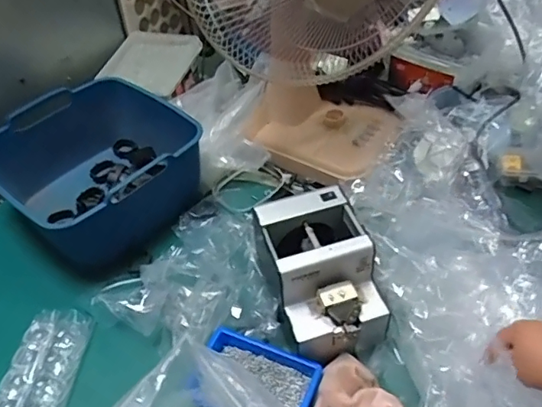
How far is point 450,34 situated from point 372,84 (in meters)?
0.262

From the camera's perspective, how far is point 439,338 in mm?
640

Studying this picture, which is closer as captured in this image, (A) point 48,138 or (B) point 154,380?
(B) point 154,380

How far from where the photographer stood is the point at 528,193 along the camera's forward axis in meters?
0.861

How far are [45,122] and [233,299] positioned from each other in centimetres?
47.9

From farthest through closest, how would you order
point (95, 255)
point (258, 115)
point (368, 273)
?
point (258, 115), point (95, 255), point (368, 273)

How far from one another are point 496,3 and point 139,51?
729mm

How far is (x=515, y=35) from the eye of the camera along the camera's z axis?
39.24 inches

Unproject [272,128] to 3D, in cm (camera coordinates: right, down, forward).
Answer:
(0.3, -13.8, 95.5)

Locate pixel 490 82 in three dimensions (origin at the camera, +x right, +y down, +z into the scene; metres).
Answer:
(0.434, -0.240, 1.020)

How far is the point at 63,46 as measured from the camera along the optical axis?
39.61 inches

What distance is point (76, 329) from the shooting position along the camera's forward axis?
0.719 meters

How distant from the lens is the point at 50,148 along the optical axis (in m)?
0.919

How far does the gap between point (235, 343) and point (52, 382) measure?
0.792 feet

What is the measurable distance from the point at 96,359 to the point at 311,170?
452 mm

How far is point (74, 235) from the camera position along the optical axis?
2.760ft

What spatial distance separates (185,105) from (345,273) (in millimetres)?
531

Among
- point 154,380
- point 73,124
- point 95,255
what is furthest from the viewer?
point 73,124

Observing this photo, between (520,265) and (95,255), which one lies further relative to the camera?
(95,255)

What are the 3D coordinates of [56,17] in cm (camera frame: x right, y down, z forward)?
(-40.6, -35.0, 97.7)

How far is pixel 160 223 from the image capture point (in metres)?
0.870

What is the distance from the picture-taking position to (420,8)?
87.3cm

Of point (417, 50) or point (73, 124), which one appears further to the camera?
point (417, 50)
